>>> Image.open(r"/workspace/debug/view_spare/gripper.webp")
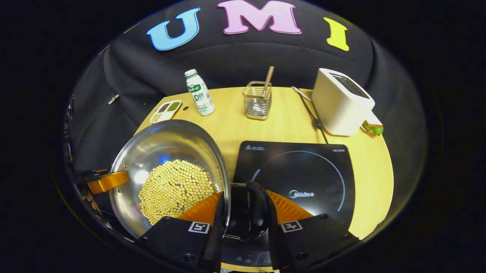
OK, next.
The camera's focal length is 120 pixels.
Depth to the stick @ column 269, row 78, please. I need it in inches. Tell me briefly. Around 13.8 inches.
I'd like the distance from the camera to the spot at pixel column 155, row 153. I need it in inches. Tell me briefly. It's roughly 8.2 inches from the lens.
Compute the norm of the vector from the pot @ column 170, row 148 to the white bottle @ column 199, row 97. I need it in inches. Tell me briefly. Somewhere around 9.3 inches.
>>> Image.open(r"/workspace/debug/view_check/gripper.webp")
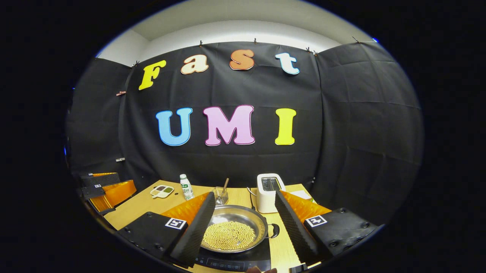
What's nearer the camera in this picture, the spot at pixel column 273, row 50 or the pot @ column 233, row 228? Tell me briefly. The closer one is the pot @ column 233, row 228.
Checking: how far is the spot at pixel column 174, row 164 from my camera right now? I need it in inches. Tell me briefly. It's roughly 35.2 inches from the lens.
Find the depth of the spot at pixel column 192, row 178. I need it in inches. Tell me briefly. Around 37.0 inches.
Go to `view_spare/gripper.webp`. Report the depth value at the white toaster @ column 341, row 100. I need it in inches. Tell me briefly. About 8.5 inches.
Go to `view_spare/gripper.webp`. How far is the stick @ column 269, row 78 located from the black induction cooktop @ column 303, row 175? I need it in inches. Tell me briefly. ~13.4 inches
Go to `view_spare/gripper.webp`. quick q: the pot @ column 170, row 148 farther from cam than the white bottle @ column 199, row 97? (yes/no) no
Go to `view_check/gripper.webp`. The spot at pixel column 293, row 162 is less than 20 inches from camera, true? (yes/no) no
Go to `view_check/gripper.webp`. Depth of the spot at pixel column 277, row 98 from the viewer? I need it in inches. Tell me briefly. Somewhere near 35.6 inches.
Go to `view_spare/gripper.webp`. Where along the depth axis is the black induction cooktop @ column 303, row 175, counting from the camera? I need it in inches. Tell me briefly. 8.5 inches from the camera.
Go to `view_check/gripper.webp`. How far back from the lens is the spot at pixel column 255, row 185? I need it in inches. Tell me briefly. 37.9 inches from the camera.
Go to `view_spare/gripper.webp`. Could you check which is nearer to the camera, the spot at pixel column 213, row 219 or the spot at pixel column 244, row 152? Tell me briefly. Pretty sure it's the spot at pixel column 213, row 219.
